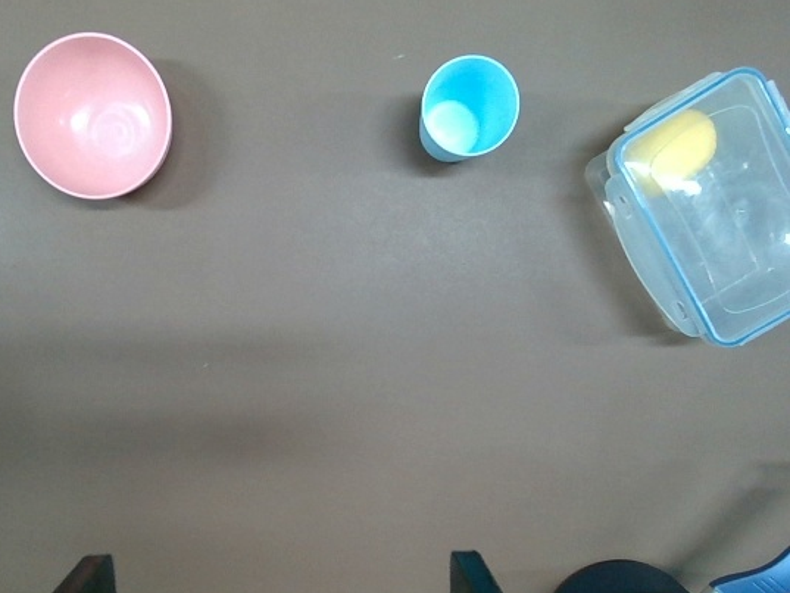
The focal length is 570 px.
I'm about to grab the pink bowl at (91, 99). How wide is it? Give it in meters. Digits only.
0.133
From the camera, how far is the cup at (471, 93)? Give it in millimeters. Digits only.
492
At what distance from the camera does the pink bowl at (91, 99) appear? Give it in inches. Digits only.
20.0
